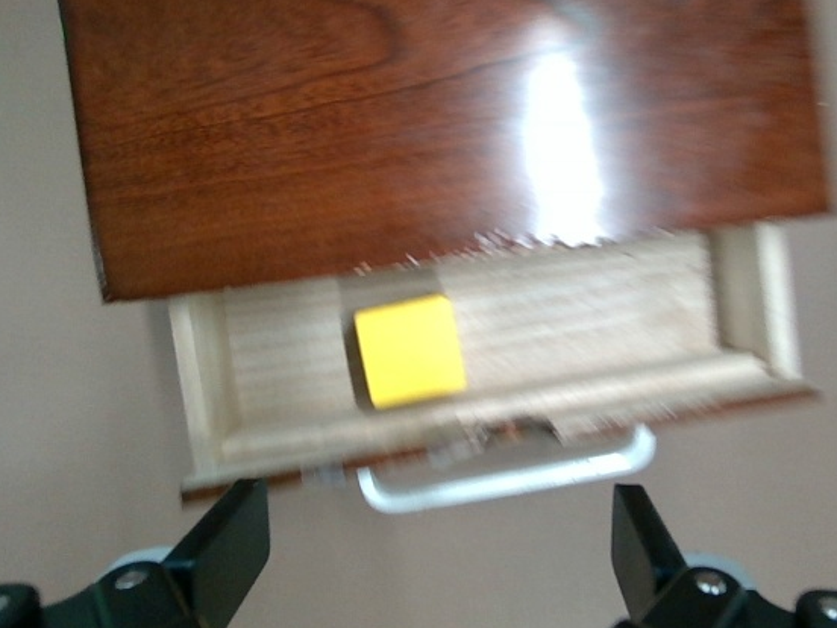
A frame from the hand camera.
A hand reaching in from which edge of the photo is less likely to knock the drawer at (587,342), right or left? left
Sliding the handle straight sideways out of the frame, which way is the shorter trip, right or left? right
If a marble started at the drawer at (587,342) and rolled straight toward the right edge of the photo, would it cross the photo's centre line? no
Suppose an object were set at the exact midpoint of the handle and the yellow block at (408,339). Would it show up right of the handle in the image? no
